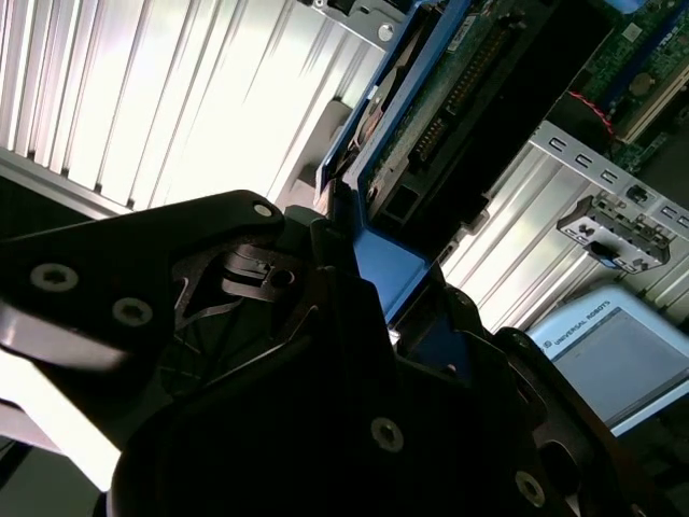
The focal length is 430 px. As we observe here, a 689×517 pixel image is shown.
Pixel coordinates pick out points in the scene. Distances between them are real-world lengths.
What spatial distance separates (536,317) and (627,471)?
0.498 meters

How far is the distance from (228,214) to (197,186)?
0.421m

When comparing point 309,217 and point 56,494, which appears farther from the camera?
point 56,494

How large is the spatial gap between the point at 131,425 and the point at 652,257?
16.05 inches

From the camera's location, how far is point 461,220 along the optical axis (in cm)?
13.3

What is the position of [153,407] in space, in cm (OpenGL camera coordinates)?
(-3.0, -2.4, -6.7)

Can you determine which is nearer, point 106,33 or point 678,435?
point 106,33

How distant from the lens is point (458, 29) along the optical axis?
13.8 centimetres

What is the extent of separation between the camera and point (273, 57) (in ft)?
1.374

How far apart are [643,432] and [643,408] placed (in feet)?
5.302

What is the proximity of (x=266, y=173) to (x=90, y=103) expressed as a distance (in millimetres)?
199

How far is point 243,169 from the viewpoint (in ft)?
1.568

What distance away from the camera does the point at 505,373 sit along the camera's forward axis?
0.311 ft

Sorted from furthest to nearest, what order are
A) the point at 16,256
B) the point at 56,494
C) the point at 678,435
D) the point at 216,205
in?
the point at 678,435, the point at 56,494, the point at 216,205, the point at 16,256

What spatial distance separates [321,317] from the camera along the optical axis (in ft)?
0.293

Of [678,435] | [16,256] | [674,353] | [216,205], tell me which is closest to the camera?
[16,256]

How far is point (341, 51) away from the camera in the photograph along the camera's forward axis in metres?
0.412

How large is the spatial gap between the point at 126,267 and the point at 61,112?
494 mm

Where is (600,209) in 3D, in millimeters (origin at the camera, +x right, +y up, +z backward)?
(207, 38, -340)

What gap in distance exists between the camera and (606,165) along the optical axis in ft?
0.910

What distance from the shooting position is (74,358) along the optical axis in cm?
6.4

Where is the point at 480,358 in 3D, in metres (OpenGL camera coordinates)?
(0.031, -0.023, -0.096)
